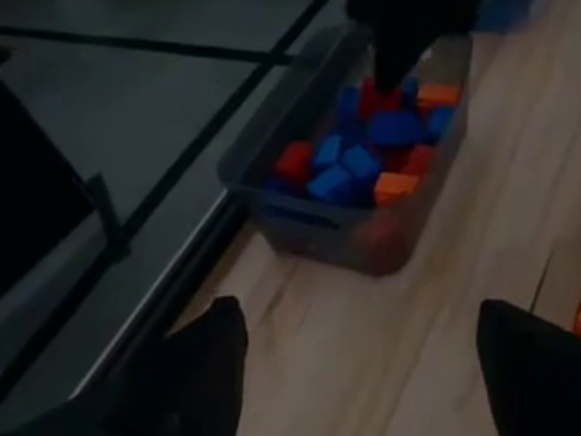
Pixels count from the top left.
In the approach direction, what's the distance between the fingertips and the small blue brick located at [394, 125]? 33.9 cm
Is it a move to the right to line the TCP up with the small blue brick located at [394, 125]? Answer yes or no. yes
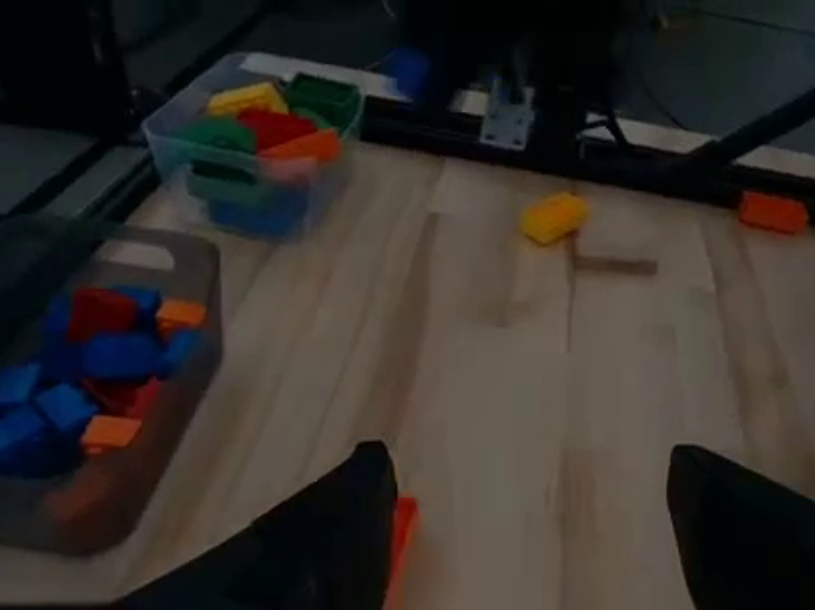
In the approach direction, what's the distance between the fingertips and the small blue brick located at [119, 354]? 27.7 cm
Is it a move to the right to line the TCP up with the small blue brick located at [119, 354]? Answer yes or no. no
